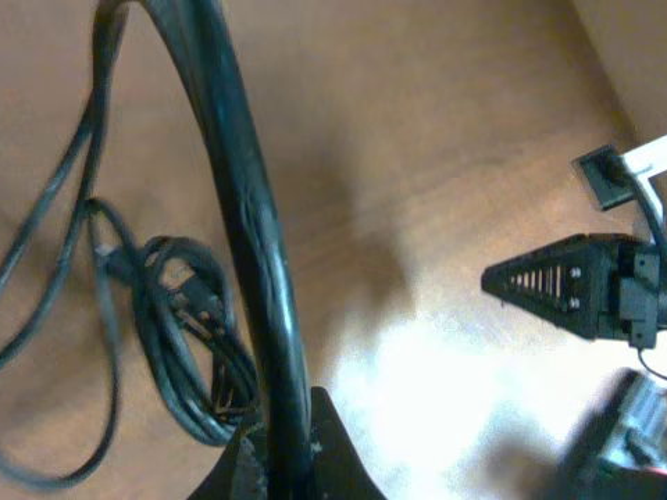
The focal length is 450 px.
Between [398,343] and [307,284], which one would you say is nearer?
[307,284]

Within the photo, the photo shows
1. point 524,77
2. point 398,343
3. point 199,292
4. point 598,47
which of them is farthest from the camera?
point 598,47

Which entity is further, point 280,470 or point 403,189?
point 403,189

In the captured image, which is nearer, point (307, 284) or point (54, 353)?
point (54, 353)

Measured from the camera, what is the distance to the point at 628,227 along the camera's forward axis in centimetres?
70.8

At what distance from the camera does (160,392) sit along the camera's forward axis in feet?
0.89

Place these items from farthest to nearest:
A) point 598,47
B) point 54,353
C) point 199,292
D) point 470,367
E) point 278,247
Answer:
point 598,47 > point 470,367 > point 199,292 > point 54,353 > point 278,247

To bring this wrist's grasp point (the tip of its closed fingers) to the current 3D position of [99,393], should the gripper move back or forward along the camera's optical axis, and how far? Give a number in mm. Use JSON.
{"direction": "forward", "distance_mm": 158}

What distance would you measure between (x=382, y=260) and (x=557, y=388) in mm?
268

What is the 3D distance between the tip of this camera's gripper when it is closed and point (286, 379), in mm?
34

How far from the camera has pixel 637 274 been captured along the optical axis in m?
0.29

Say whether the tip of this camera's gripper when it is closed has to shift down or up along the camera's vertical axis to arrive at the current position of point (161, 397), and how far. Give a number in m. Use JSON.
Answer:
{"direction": "down", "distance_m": 0.058}

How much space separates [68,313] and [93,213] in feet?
0.21

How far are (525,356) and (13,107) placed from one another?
50.3cm

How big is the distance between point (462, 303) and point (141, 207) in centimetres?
31.0

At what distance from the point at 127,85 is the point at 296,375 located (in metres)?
0.31

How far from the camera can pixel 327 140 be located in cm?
40.3

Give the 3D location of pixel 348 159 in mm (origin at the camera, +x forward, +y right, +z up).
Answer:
(411, 12, 82)

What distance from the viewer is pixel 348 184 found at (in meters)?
0.40

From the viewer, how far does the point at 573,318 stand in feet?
1.03

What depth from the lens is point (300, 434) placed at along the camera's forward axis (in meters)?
0.07

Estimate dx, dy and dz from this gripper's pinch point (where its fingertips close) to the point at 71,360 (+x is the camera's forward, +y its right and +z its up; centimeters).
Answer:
(15.4, -14.4, -3.0)

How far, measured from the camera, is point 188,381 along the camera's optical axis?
0.901ft

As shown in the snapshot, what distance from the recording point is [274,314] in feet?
0.20

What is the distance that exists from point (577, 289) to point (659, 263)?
48 millimetres

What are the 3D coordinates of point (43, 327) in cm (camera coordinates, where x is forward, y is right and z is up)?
(24.4, -16.5, -4.4)

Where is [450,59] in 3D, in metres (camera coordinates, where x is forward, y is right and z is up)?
(0.546, 0.138, 0.227)
